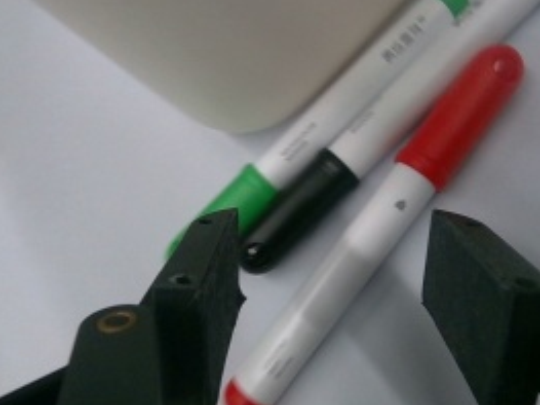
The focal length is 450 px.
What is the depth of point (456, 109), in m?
0.133
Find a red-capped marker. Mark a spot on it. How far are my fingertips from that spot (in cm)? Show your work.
Where the fingertips would meet: at (324, 235), depth ≈ 11.2 cm
Red-capped marker: at (475, 97), depth ≈ 13.2 cm
Ahead = object depth - fingertip depth = 13.2 - 11.2 = 2.0 cm
Right of the fingertips ≈ 4.7 cm
Down from the fingertips ≈ -4.0 cm
Distance = √(ahead² + right² + down²) = √(2.0² + 4.7² + (-4.0)²) = 6.5 cm
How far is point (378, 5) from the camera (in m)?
0.144
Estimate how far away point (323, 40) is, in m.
0.140
